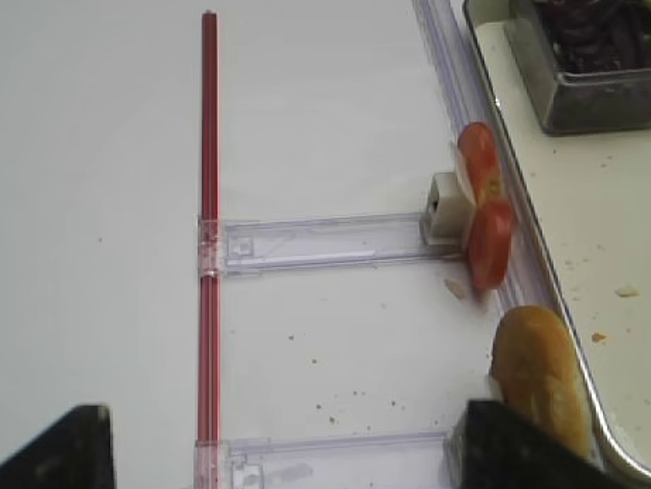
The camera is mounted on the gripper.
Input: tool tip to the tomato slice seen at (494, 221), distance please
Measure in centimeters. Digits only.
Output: 25.3
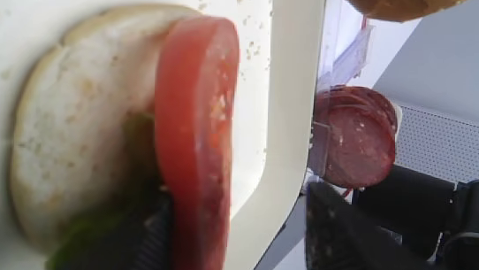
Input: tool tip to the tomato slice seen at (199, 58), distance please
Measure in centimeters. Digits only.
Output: 4.5
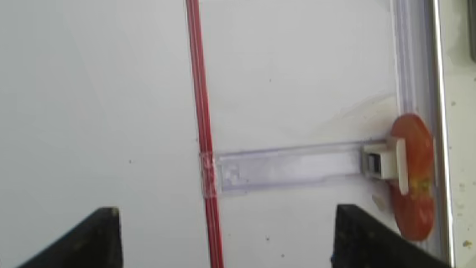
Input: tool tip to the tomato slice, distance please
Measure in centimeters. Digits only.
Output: 21.3
